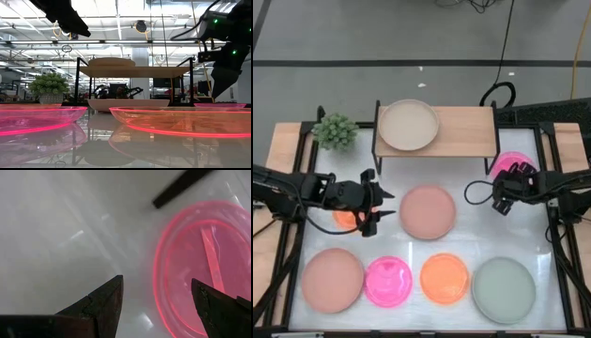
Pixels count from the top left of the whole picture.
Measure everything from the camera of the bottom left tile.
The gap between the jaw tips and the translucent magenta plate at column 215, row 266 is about 9 centimeters.
